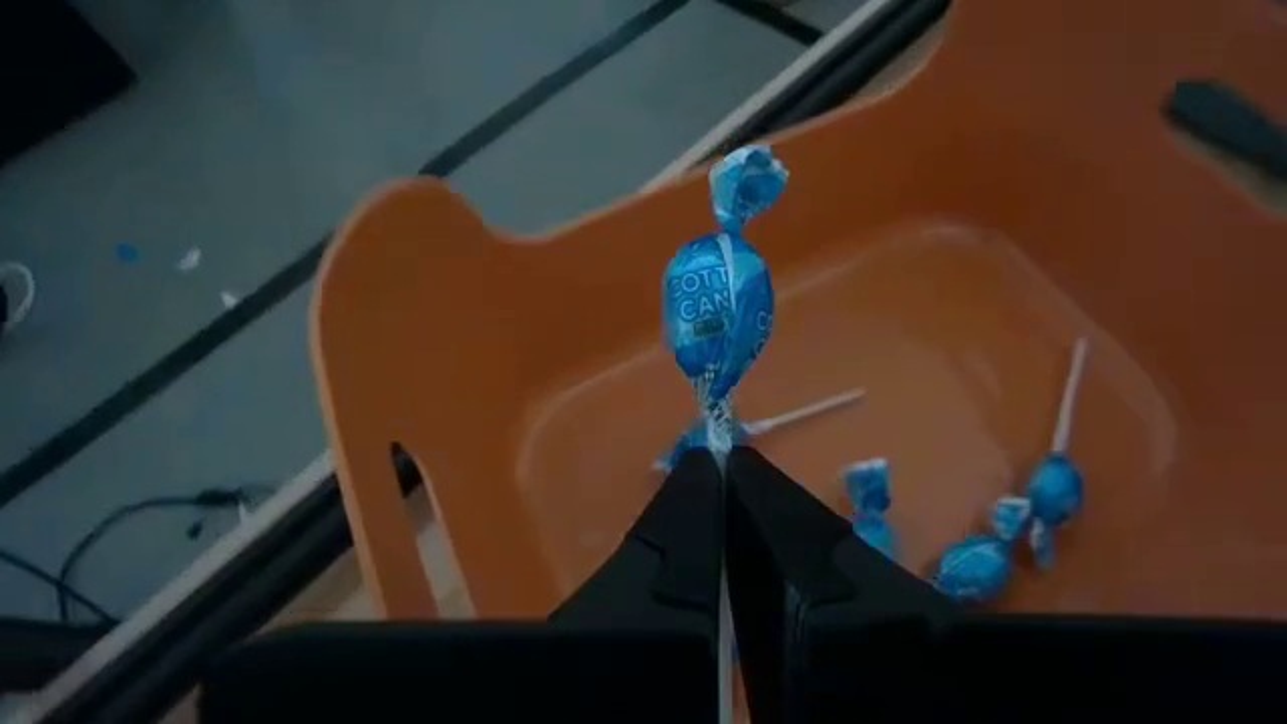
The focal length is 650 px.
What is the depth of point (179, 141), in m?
1.594
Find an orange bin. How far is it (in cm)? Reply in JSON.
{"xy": [1002, 222], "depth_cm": 27.4}
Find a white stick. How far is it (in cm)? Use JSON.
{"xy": [1078, 348], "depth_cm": 25.9}
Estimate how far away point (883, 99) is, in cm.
23.9
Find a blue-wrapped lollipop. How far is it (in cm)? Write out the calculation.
Position in the image: (716, 288)
Edges: (662, 292), (772, 302)
Apparent size = √((772 − 662)² + (302 − 292)²) = 110 px
True size ≈ 1.8 cm
Distance from the camera = focal length × true size / apparent size = 650 × 1.8 / 110 = 10.6 cm
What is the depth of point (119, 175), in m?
1.554
